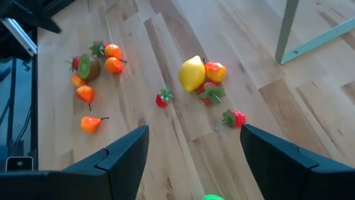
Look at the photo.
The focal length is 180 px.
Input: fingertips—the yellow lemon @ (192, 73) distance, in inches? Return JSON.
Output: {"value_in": 6.9}
